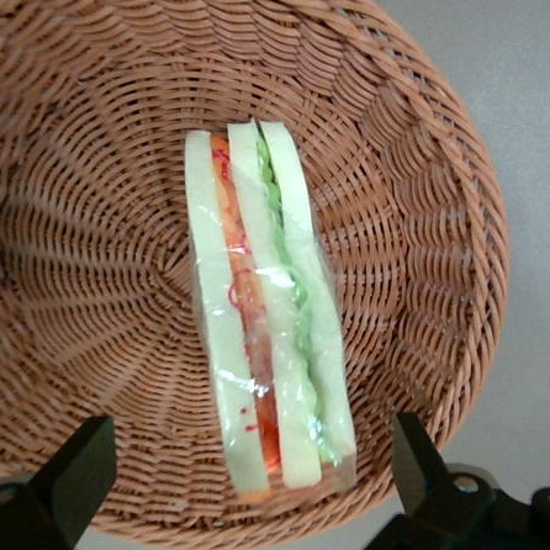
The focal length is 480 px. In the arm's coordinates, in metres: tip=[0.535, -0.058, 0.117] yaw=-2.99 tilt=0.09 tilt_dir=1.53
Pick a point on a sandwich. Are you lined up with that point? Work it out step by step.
Sandwich: at (268, 318)
Spot straight below the gripper: (281, 415)
Gap right in the image ≈ -0.005 m
Gap up in the image ≈ 0.029 m
Image right, in the arm's axes = (cos(yaw), sin(yaw)) = (cos(-2.99), sin(-2.99)) = (-0.989, -0.151)
Image up, in the arm's axes = (-sin(yaw), cos(yaw)) = (0.151, -0.989)
Move = gap right × image right + gap up × image up = -0.005 × (-0.989, -0.151) + 0.029 × (0.151, -0.989) = (0.009, -0.028) m
New position = tip + move = (0.535, -0.058) + (0.009, -0.028) = (0.544, -0.086) m
Length of the move = √(0.009² + (-0.028)²) = 0.029 m
Lined up (within 0.02 m)? 0.029 ≥ 0.02, so no
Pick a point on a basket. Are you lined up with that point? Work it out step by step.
Basket: at (67, 246)
Spot straight below the gripper: (281, 415)
Gap right in the image ≈ -0.118 m
Gap up in the image ≈ 0.039 m
Image right, in the arm's axes = (cos(yaw), sin(yaw)) = (cos(-2.99), sin(-2.99)) = (-0.989, -0.151)
Image up, in the arm's axes = (-sin(yaw), cos(yaw)) = (0.151, -0.989)
Move = gap right × image right + gap up × image up = -0.118 × (-0.989, -0.151) + 0.039 × (0.151, -0.989) = (0.123, -0.021) m
New position = tip + move = (0.535, -0.058) + (0.123, -0.021) = (0.658, -0.079) m
Length of the move = √(0.123² + (-0.021)²) = 0.125 m
Lined up (within 0.02 m)? 0.125 ≥ 0.02, so no
